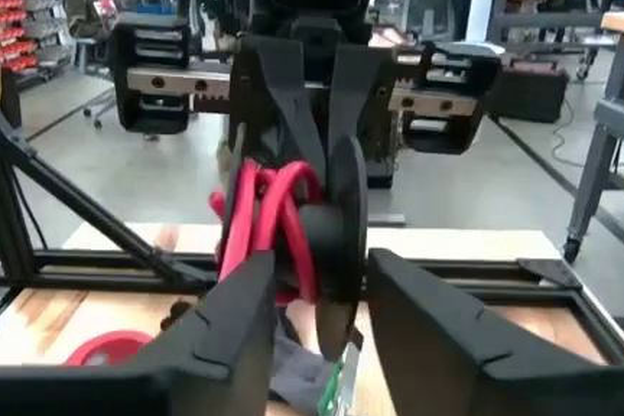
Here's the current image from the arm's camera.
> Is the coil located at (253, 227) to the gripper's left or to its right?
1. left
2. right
1.
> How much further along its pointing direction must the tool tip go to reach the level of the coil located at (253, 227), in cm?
1.7 cm.
